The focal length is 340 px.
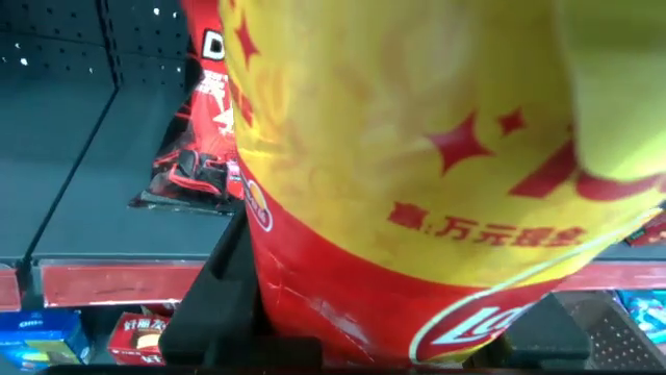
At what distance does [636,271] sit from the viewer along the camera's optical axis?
0.472 meters

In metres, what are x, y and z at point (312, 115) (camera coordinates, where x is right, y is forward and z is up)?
(-0.002, 0.044, 0.009)

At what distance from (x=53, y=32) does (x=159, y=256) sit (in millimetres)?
331

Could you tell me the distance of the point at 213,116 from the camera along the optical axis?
12.32 inches

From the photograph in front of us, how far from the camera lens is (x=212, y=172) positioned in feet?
1.062

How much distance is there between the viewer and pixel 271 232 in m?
0.061

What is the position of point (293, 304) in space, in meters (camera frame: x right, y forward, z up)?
(-0.007, 0.068, -0.023)

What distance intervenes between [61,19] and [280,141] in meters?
0.520

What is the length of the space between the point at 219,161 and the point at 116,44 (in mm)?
267

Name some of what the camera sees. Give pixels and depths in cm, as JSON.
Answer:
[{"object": "yellow-and-red canister", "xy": [416, 155], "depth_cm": 4.2}]

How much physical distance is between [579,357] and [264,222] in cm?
7.3

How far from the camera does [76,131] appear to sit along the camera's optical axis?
0.409m

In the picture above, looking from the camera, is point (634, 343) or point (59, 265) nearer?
point (59, 265)

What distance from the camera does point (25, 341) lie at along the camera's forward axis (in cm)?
50.3

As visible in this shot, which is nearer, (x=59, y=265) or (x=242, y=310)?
(x=242, y=310)

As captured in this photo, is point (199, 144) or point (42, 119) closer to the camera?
point (199, 144)

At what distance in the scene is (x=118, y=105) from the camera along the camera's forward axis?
0.457 meters

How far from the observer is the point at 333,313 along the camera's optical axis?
0.064 metres
